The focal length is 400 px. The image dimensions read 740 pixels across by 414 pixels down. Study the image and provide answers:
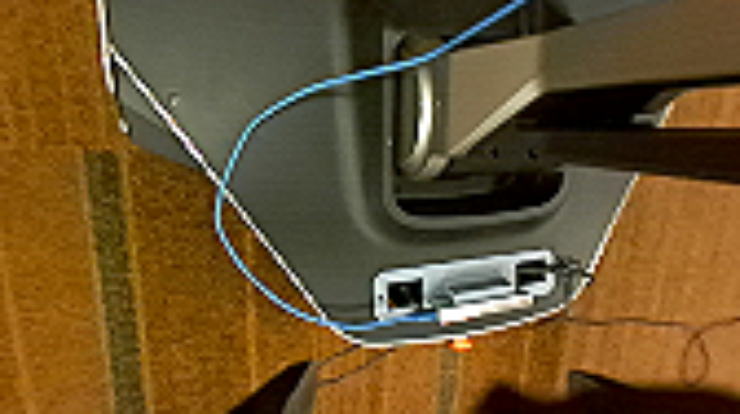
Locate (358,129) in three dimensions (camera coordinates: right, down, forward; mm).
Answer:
(-10, -70, 364)

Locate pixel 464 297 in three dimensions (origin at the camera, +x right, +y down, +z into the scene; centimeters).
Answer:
(9.7, 9.3, 41.1)

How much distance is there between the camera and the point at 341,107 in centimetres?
36.1

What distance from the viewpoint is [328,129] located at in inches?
14.33

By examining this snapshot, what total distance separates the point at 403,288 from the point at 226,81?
10.16 inches

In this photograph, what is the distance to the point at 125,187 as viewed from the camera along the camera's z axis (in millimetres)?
624

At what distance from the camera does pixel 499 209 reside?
424mm

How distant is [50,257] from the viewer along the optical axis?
2.023 feet

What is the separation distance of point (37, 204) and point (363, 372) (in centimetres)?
64.0

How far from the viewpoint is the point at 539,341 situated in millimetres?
985

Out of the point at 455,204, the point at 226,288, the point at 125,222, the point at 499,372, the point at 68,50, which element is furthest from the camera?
the point at 499,372

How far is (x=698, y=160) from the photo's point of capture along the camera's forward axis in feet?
0.520

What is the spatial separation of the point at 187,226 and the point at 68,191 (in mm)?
173

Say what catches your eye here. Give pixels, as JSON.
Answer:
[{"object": "blue cable", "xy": [226, 178]}]

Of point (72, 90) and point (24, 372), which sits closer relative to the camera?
point (72, 90)

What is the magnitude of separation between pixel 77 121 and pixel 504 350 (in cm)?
95.8

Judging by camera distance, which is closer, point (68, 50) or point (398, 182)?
point (398, 182)

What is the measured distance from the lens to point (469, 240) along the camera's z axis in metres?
0.438
